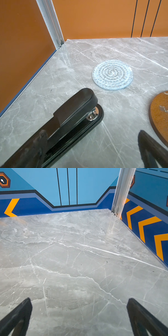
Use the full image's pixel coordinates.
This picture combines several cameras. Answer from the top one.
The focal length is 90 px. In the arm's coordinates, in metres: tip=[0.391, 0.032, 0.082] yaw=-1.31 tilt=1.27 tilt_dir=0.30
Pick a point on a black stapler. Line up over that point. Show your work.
Black stapler: at (72, 116)
Where the gripper would land: (96, 153)
Error right in the image ≈ -0.027 m
Error up in the image ≈ 0.029 m
Image right, in the arm's axes = (cos(yaw), sin(yaw)) = (cos(-1.31), sin(-1.31)) = (0.258, -0.966)
Image up, in the arm's axes = (-sin(yaw), cos(yaw)) = (0.966, 0.258)
Move = error right * image right + error up * image up = -0.027 * (0.258, -0.966) + 0.029 * (0.966, 0.258) = (0.021, 0.034) m
Goal = tip + move = (0.391, 0.032) + (0.021, 0.034) = (0.412, 0.066) m
Distance to move = sqrt(0.021^2 + 0.034^2) = 0.040 m
Already lined up (within 0.02 m)? 0.040 >= 0.02, so no
